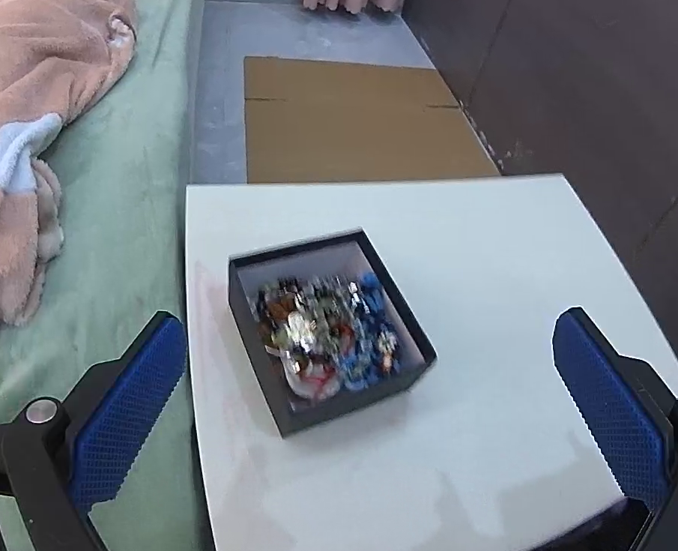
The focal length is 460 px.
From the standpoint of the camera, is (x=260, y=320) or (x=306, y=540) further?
(x=260, y=320)

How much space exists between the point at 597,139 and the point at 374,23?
117.9cm

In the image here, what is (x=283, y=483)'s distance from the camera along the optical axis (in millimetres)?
288

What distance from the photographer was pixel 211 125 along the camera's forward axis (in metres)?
1.146

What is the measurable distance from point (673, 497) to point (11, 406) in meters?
0.364

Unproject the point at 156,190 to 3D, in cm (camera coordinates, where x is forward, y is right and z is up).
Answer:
(41.5, -17.7, 7.6)

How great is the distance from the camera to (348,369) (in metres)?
0.314

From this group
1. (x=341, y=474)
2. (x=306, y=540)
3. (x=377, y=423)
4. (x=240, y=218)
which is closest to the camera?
(x=306, y=540)

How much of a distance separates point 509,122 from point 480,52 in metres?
0.277

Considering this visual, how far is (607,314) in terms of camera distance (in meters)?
0.414

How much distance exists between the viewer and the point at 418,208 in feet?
1.504

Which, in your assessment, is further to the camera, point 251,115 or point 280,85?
point 280,85

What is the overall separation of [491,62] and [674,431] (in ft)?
4.457

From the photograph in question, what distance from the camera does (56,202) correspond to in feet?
1.187

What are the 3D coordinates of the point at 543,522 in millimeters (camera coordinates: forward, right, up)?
(288, 146, -195)

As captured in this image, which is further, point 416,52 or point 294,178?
point 416,52

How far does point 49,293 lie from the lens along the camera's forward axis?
0.327 m

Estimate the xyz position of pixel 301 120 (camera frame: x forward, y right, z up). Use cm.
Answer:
(121.9, -10.7, 42.5)

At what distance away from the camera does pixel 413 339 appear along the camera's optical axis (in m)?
0.317

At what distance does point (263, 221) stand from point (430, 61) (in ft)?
4.651

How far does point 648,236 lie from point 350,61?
1.119 m

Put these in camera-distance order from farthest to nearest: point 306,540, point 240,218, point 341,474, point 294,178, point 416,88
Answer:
point 416,88, point 294,178, point 240,218, point 341,474, point 306,540

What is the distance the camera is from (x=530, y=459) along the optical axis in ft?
1.052
